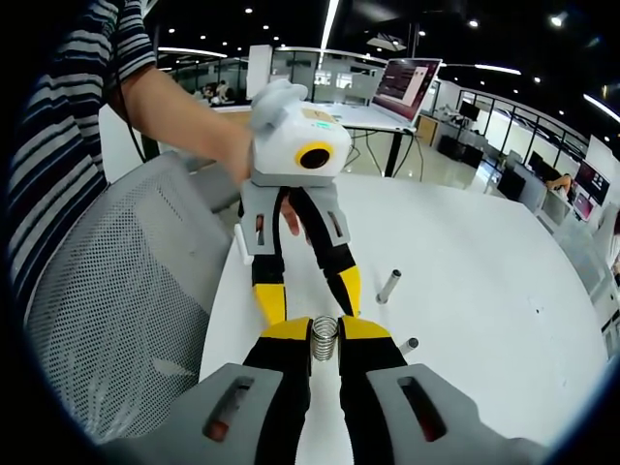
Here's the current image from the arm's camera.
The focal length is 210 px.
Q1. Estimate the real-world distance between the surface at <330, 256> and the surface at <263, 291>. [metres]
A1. 0.065 metres

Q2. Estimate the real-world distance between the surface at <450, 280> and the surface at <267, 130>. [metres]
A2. 0.337 metres

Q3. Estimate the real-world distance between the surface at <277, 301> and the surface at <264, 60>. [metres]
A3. 5.412 metres

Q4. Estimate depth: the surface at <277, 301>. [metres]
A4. 0.141 metres

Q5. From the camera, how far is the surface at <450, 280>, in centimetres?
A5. 28.4 centimetres

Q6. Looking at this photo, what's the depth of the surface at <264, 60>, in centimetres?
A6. 352.0 centimetres

